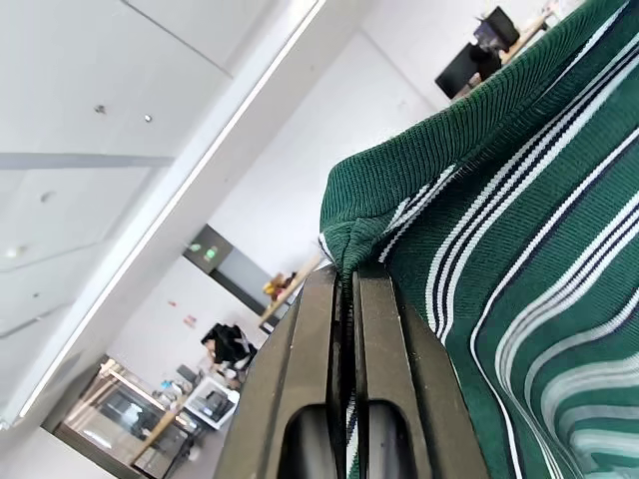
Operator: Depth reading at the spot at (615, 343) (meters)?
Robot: 0.108
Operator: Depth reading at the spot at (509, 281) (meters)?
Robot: 0.103
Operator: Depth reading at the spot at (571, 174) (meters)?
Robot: 0.094
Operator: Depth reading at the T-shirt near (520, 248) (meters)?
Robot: 0.102
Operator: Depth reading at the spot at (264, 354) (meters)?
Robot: 0.063
